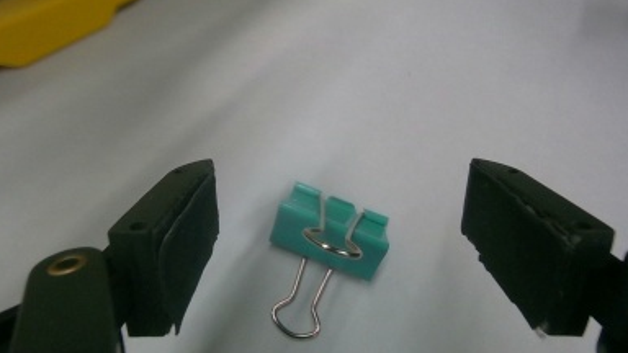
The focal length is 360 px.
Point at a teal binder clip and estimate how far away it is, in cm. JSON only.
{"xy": [324, 231], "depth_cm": 13.1}
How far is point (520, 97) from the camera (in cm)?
21.5
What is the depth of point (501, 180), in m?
0.085
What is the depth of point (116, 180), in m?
0.148
